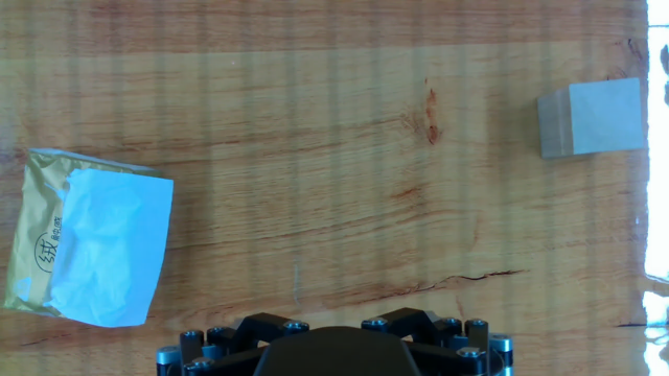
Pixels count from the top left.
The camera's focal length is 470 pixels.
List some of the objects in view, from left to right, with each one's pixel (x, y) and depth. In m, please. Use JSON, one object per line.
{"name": "tissue pack", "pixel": [38, 236], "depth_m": 0.383}
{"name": "white box", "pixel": [597, 116], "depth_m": 0.390}

